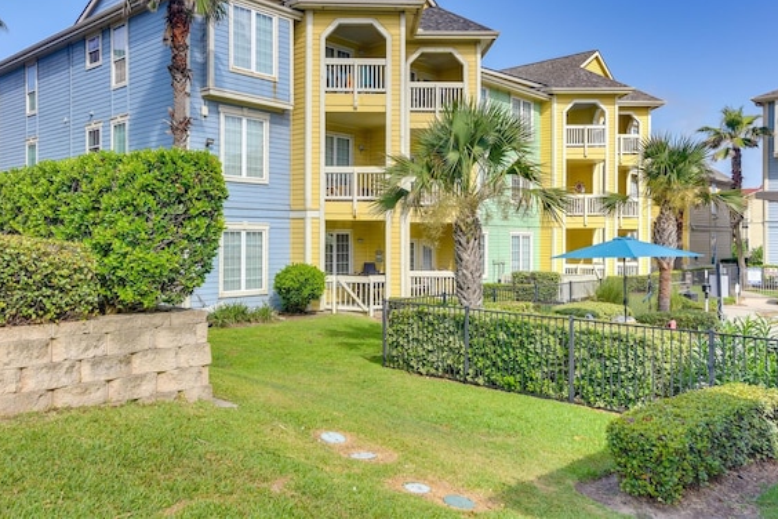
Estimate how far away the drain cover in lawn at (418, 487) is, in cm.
498.0
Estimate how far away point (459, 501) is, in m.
4.770
